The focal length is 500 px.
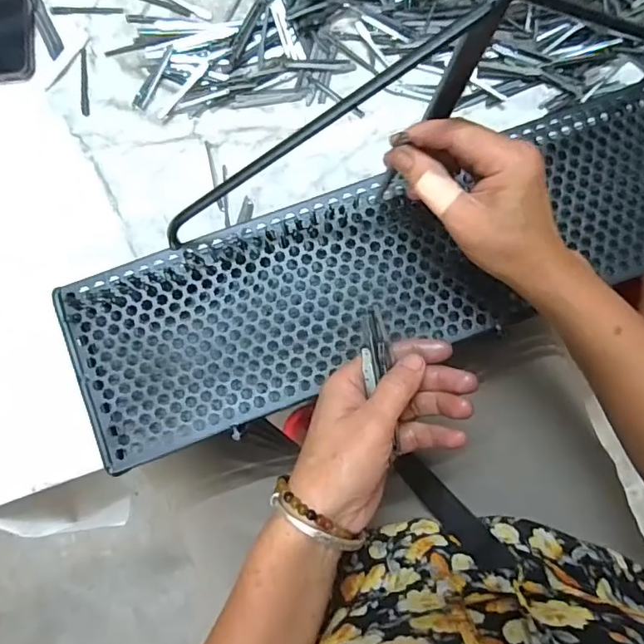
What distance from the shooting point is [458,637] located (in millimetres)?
263

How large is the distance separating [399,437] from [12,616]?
1016 millimetres

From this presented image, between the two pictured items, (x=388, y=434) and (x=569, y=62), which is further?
(x=569, y=62)

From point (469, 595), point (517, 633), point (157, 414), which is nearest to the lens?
point (517, 633)

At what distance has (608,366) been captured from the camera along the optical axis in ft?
1.015

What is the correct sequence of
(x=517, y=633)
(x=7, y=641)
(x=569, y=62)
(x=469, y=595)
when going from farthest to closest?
(x=7, y=641) > (x=569, y=62) > (x=469, y=595) > (x=517, y=633)

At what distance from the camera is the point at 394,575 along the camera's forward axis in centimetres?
38.8

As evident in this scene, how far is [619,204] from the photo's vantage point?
0.384 metres

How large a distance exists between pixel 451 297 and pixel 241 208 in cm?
20.6

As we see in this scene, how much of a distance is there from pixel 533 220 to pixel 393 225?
11.3cm

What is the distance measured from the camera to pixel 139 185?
0.446m

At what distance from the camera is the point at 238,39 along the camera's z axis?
1.516ft

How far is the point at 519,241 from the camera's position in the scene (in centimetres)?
29.3

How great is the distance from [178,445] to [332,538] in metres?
0.144

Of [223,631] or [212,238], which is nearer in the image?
[223,631]

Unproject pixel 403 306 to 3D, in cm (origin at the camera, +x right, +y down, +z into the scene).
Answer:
(6.1, -1.3, 37.1)

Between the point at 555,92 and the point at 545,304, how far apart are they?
269 millimetres

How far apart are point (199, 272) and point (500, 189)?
0.718ft

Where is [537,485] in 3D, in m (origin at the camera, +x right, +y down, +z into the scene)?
(0.208, 0.157, 0.489)

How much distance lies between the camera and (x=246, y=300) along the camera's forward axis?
37.5cm

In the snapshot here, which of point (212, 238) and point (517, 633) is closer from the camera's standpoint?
point (517, 633)

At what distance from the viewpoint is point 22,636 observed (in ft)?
3.143

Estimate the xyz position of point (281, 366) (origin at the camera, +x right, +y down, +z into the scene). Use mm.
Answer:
(-30, 33, 371)
